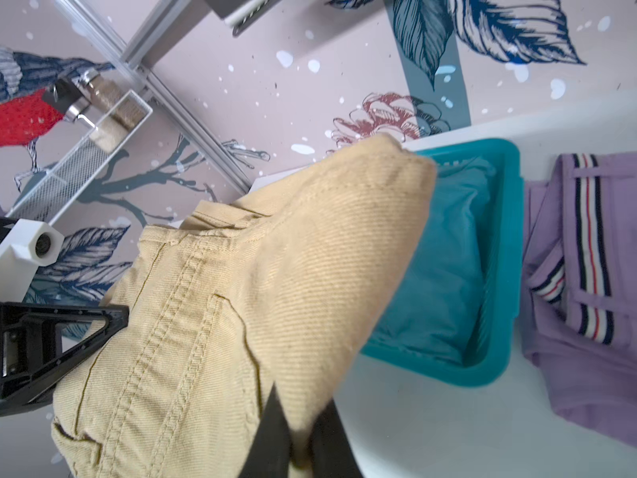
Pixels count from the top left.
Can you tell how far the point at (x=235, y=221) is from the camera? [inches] 9.7 inches.
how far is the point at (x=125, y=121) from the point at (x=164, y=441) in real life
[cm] 59.4 centimeters.
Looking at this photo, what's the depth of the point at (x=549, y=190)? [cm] 36.8 centimeters.
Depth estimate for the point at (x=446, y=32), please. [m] 0.427 meters.
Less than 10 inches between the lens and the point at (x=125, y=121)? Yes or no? No.
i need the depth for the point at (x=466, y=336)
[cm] 28.4 centimeters.
